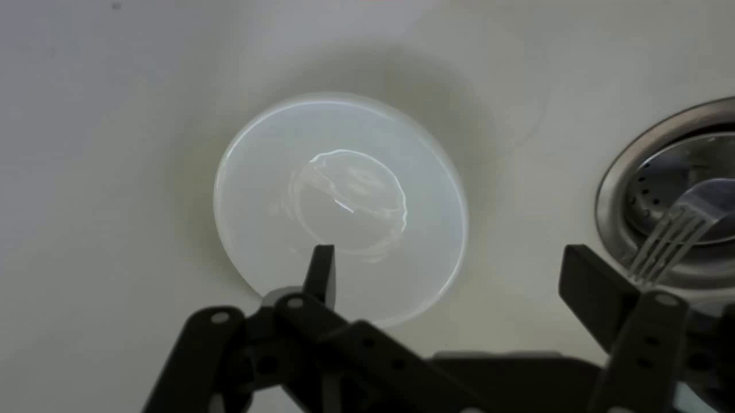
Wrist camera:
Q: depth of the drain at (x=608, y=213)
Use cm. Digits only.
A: 22.5
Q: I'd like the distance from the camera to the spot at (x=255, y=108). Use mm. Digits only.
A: 242
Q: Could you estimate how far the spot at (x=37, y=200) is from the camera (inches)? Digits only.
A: 11.9
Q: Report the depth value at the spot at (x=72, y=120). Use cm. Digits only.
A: 26.9
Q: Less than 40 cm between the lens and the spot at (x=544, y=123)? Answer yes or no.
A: yes
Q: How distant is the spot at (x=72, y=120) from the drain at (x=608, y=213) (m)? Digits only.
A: 0.326
